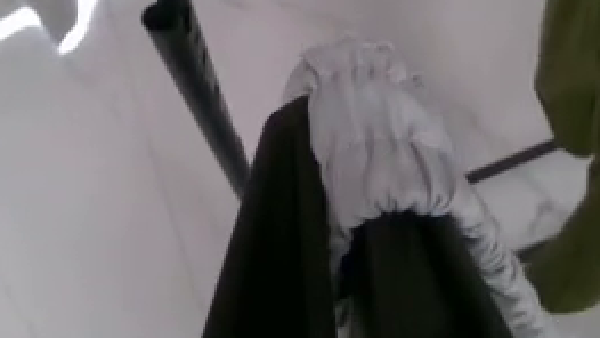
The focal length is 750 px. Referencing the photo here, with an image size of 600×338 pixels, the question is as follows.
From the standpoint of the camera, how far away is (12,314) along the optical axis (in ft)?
3.908

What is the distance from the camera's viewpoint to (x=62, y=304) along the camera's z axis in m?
1.188

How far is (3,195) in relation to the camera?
4.203ft

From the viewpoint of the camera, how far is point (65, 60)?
1.385 m

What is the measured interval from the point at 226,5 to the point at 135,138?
314mm

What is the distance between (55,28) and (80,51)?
6.2 cm

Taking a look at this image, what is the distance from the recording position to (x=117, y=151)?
1.294 m

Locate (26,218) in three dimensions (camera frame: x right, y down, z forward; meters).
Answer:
(-0.472, 0.085, 1.258)

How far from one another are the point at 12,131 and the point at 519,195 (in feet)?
2.917

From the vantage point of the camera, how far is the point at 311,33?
1.347 m

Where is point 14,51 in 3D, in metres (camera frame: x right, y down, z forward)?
(-0.552, -0.228, 1.402)

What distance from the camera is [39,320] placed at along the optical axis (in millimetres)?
1181

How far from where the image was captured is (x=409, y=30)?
4.369ft

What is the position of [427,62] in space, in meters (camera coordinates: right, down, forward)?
(0.221, -0.185, 1.297)

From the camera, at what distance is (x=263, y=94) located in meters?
1.307
